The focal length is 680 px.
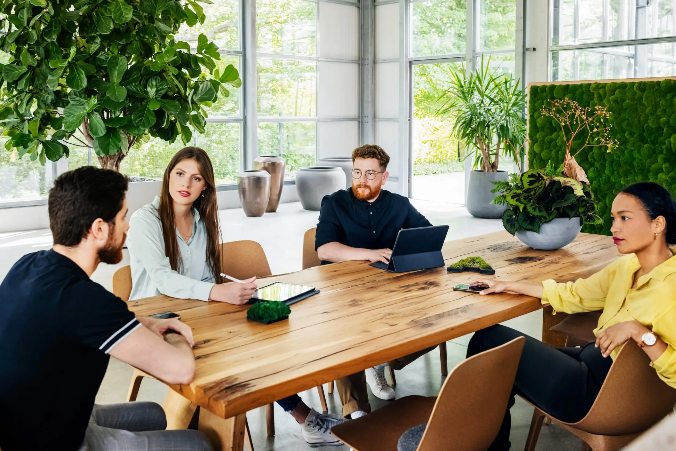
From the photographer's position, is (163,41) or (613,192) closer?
(163,41)

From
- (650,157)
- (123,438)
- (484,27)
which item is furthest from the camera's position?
(484,27)

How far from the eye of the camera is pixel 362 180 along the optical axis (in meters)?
3.38

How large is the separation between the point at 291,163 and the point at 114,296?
33.6 ft

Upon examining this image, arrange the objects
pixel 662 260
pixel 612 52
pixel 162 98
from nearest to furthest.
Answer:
pixel 662 260 → pixel 162 98 → pixel 612 52

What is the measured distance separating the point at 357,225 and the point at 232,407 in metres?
1.90

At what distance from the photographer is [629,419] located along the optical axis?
204 cm

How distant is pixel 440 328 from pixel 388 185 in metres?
10.2

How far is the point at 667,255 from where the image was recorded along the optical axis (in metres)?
2.25

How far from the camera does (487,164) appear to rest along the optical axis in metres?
9.45

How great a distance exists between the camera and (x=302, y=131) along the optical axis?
1190cm

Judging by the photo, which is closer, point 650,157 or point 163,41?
point 163,41

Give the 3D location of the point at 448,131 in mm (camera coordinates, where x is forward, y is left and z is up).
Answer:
(11639, -1881, 1599)

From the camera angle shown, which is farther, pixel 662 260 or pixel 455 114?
pixel 455 114

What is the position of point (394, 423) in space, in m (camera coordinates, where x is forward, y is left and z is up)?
(2.11, -0.18, -0.62)

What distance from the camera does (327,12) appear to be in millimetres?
11881

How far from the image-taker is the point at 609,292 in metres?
2.41

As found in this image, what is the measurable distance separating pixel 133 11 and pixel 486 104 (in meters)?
6.65

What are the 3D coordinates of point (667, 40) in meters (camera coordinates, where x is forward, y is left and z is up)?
(8.00, -3.86, 2.16)

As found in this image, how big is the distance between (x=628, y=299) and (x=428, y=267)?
0.94 metres

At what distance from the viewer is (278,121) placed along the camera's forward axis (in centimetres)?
1152

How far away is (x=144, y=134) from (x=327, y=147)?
8108 mm

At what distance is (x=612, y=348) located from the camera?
2.08 m
